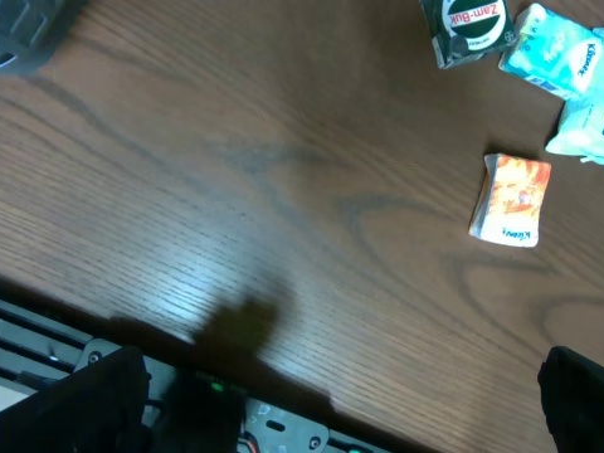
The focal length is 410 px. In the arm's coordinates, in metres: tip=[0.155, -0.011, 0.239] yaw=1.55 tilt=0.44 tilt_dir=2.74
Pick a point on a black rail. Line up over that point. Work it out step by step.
Black rail: at (10, 334)
Going straight down, the gripper lands at: (287, 251)
Gap right in the image ≈ -0.205 m
Gap up in the image ≈ -0.058 m
Image right, in the arm's axes = (cos(yaw), sin(yaw)) = (cos(1.55), sin(1.55)) = (0.021, 1.000)
Image up, in the arm's axes = (-sin(yaw), cos(yaw)) = (-1.000, 0.021)
Move = gap right × image right + gap up × image up = -0.205 × (0.021, 1.000) + (-0.058) × (-1.000, 0.021) = (0.054, -0.206) m
Target = tip + move = (0.155, -0.011) + (0.054, -0.206) = (0.209, -0.217) m
Distance to move = √(0.054² + (-0.206)²) = 0.213 m
Already lined up (within 0.02 m)? 0.213 ≥ 0.02, so no
